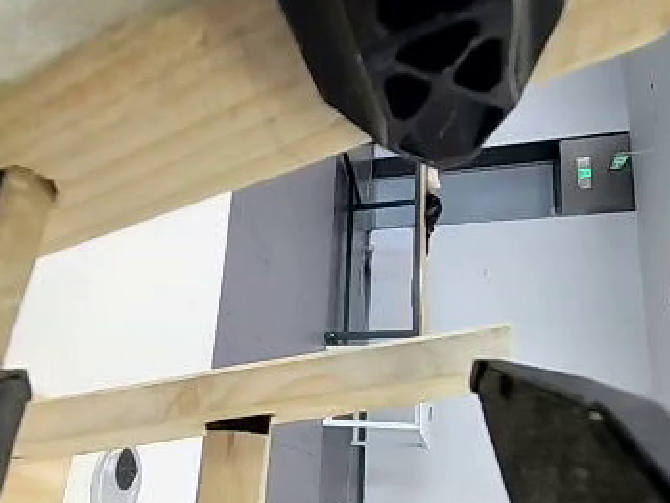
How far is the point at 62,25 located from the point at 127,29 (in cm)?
1.2

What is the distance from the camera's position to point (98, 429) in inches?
8.38

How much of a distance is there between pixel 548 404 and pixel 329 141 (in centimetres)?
5.6

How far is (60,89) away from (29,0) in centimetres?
1.5

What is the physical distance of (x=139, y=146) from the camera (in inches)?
3.91

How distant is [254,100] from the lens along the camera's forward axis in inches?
3.68

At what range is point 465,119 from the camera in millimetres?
84

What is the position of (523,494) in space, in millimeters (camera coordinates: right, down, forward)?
(27, 35, 84)

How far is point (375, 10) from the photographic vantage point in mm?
69

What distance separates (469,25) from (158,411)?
0.595 feet

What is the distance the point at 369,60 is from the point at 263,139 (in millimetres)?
33

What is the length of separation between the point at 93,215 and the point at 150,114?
3.2 centimetres

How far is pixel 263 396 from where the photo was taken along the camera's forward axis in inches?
7.91

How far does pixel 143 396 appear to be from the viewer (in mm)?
212

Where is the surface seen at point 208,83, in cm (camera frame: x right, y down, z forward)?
(-1.9, -2.5, 8.9)

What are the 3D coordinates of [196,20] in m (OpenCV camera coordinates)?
(-0.018, -0.030, 0.078)

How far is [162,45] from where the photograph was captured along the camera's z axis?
0.081 metres

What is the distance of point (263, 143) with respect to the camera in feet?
0.338
